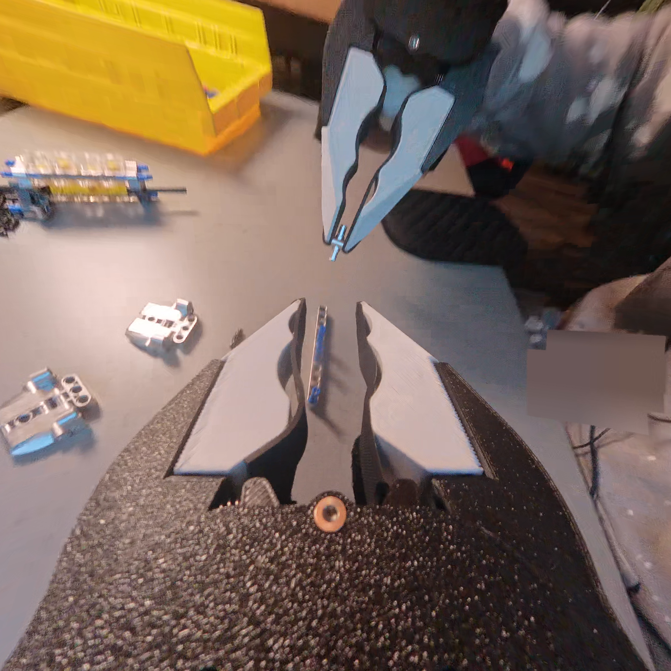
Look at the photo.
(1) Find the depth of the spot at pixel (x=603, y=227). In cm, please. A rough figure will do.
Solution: Depth: 147cm.
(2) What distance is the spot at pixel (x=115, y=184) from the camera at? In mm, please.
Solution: The depth is 242mm.
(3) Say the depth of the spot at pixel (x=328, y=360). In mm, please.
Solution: 215mm.
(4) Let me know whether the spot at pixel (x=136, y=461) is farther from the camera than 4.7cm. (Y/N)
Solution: Y
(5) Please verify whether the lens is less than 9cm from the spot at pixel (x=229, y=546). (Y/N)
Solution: Y
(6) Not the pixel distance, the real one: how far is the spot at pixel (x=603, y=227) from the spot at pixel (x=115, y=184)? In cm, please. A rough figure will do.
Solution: Close to 206cm.
